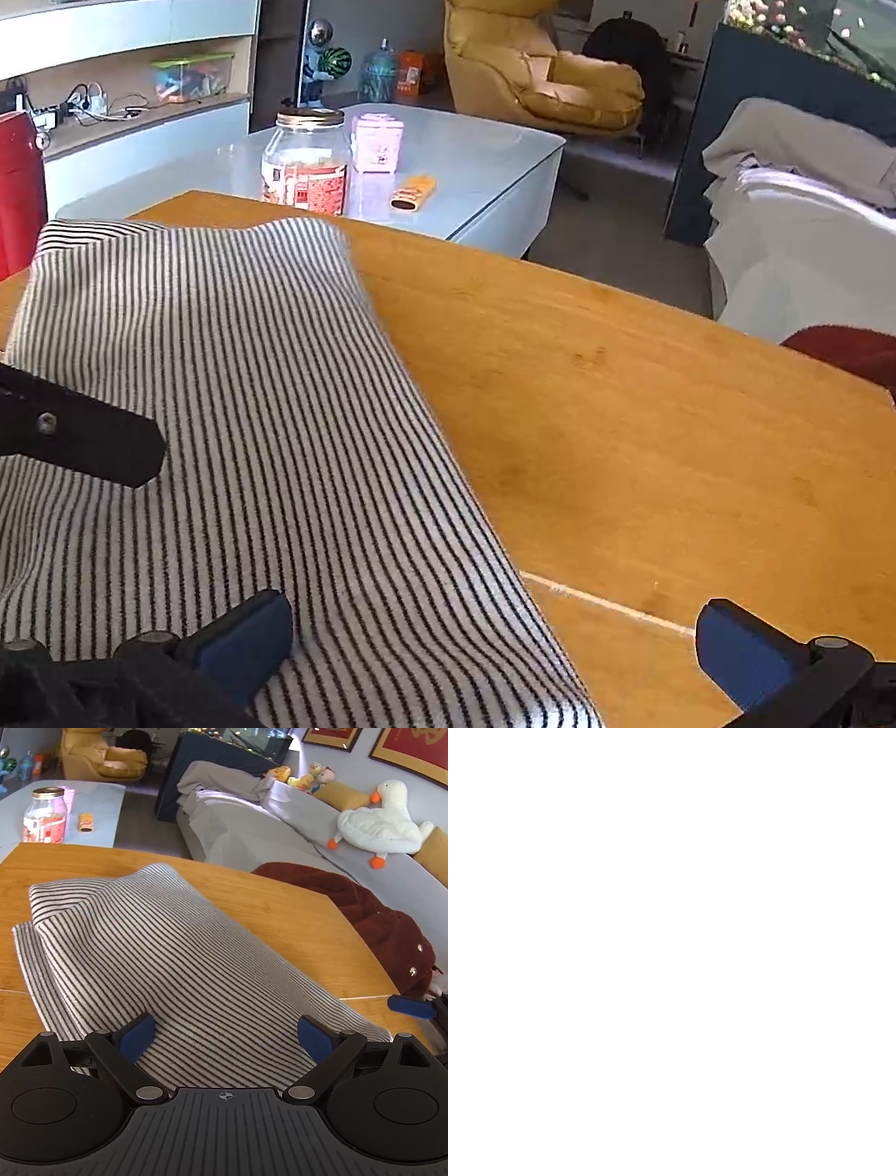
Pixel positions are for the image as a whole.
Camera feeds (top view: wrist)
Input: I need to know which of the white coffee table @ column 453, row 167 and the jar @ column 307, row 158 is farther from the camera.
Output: white coffee table
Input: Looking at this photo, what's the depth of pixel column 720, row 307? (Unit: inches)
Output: 58.1
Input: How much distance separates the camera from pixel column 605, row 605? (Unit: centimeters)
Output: 19.6
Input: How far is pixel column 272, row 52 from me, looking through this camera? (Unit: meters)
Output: 2.801
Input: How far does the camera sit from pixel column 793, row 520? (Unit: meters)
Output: 0.244
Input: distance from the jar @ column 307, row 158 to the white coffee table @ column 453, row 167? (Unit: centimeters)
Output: 42.9
